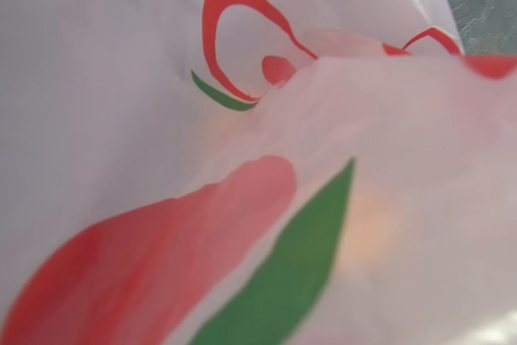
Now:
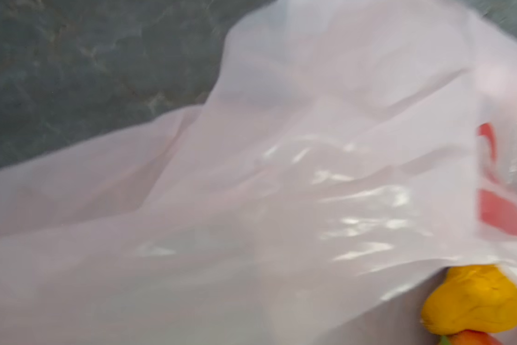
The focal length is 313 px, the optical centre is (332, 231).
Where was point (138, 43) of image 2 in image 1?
out of view
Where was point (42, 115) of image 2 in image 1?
out of view
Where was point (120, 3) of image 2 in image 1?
out of view
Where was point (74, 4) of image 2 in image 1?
out of view
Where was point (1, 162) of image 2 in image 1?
out of view
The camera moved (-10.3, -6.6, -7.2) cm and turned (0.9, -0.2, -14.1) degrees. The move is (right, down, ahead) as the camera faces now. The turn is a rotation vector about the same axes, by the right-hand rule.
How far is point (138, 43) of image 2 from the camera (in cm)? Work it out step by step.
In image 1: out of view, so can't triangulate
Depth by eye ≈ 18.7 cm
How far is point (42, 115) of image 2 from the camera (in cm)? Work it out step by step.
In image 1: out of view, so can't triangulate
Depth by eye ≈ 16.9 cm
